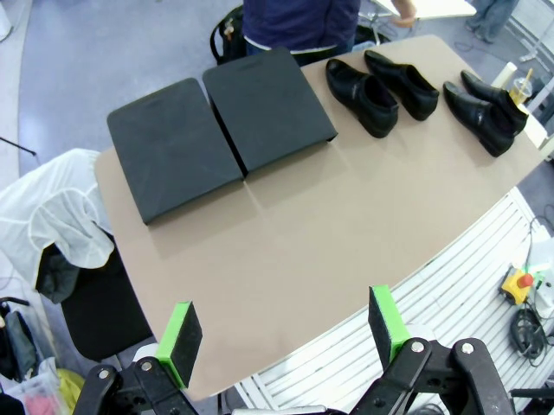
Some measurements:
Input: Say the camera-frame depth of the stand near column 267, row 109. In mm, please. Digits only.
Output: 634
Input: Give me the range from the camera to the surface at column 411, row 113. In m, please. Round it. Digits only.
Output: 0.75
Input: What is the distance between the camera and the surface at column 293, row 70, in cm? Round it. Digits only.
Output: 66
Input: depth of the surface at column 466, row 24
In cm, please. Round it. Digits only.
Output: 259
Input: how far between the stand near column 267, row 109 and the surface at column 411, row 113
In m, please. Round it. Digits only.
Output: 0.39
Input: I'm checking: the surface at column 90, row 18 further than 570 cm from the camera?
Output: No.
